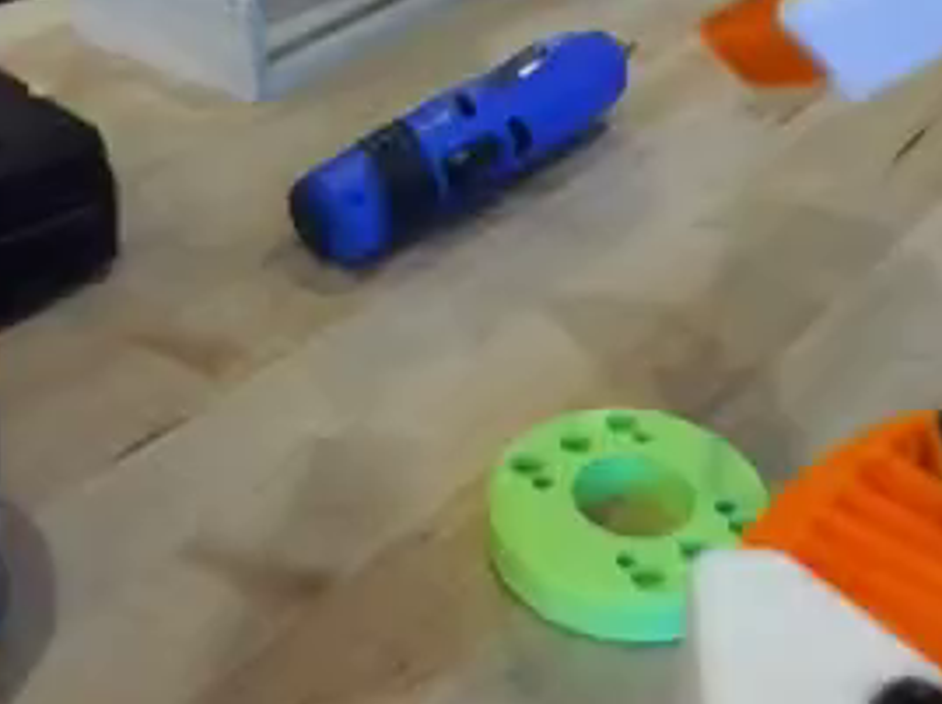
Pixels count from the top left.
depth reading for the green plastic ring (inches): 16
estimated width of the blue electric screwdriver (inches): 2
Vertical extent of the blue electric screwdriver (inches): 2
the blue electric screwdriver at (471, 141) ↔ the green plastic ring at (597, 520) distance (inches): 8
